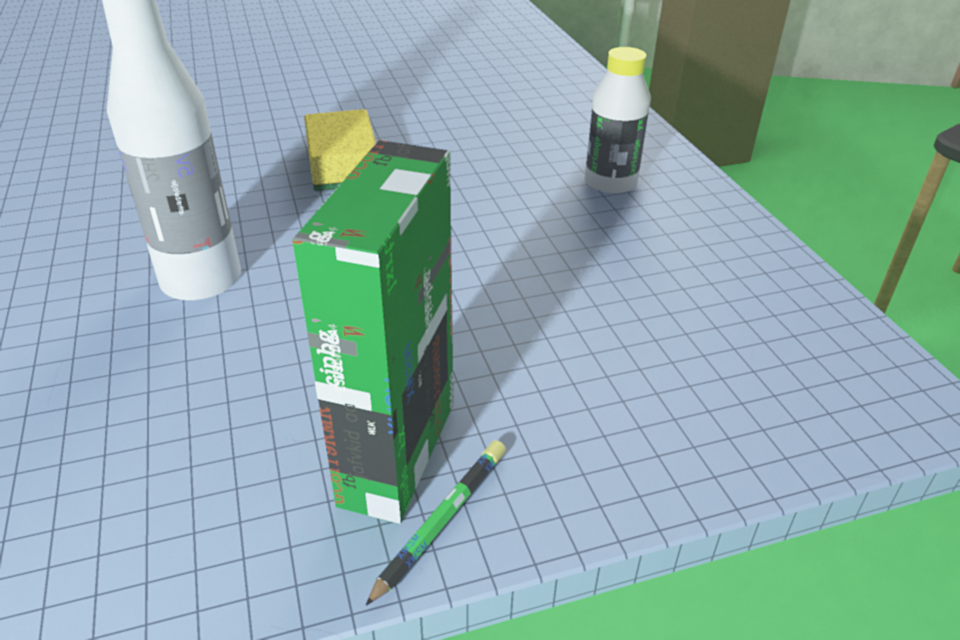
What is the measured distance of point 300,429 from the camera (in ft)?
1.58

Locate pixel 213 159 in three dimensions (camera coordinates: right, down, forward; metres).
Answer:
(-0.181, -0.109, 0.541)

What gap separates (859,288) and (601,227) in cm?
145.9

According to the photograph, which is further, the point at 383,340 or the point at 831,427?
the point at 831,427

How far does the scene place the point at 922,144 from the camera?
97.51 inches

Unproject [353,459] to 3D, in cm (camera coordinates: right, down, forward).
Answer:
(-6.5, 7.1, 40.6)

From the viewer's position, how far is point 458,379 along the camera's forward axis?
51.9 centimetres

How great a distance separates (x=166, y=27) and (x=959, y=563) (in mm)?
1445

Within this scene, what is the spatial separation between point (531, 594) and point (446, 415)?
0.402ft

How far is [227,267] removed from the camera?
0.58m

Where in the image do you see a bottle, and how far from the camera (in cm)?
(618,123), 66.8 cm

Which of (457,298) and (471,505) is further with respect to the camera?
(457,298)

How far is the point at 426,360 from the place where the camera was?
418 millimetres

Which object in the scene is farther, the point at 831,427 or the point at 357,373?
the point at 831,427

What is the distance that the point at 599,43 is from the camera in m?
2.91

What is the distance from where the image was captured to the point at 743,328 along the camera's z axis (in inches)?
22.17

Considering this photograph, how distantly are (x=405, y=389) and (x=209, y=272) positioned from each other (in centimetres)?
25.0

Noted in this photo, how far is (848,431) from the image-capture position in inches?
19.17

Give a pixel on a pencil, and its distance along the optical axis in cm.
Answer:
(436,521), 42.0 cm
